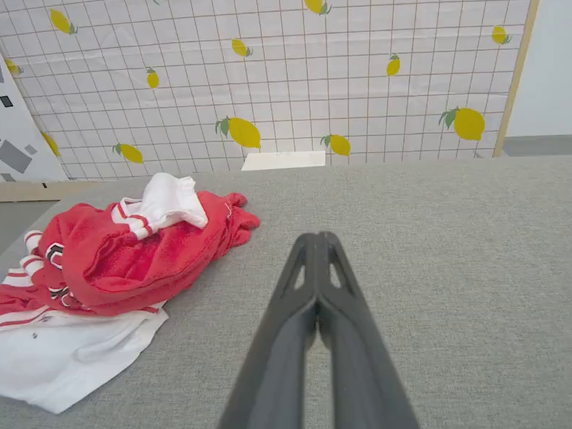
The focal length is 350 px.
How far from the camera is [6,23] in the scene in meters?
0.837

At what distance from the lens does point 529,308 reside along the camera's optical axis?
23.4 centimetres

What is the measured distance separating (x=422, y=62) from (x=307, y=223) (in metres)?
0.661

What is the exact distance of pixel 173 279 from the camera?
0.242 meters

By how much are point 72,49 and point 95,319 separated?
2.814 ft

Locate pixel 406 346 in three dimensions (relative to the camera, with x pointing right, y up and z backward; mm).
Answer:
(79, -87, -225)

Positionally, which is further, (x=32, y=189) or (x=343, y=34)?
(x=32, y=189)

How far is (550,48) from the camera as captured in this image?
0.914 metres

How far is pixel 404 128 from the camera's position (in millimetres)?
906

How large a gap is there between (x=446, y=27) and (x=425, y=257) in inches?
27.42

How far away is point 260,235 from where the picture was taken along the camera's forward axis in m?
0.335

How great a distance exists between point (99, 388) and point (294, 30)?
2.583ft

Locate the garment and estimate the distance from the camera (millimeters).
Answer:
(112,275), 229 millimeters

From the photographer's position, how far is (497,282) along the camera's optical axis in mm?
256

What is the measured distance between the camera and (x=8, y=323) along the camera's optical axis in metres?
0.279

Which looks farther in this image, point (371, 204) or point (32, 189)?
point (32, 189)

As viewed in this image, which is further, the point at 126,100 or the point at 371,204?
the point at 126,100

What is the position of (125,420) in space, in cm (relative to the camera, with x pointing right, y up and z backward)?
(-9.8, -12.6, -21.2)
